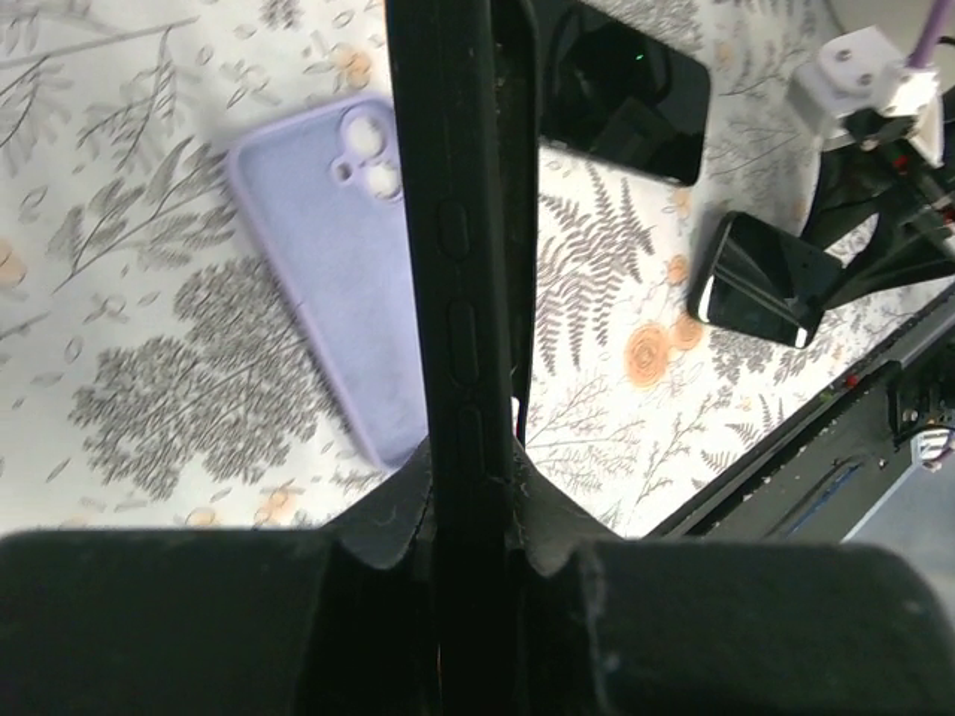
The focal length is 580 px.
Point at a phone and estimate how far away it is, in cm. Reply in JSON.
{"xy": [761, 284], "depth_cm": 38.4}
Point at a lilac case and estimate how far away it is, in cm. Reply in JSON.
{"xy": [333, 239], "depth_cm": 23.8}
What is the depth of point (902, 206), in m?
0.30
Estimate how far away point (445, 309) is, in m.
0.07
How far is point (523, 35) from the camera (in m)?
0.11
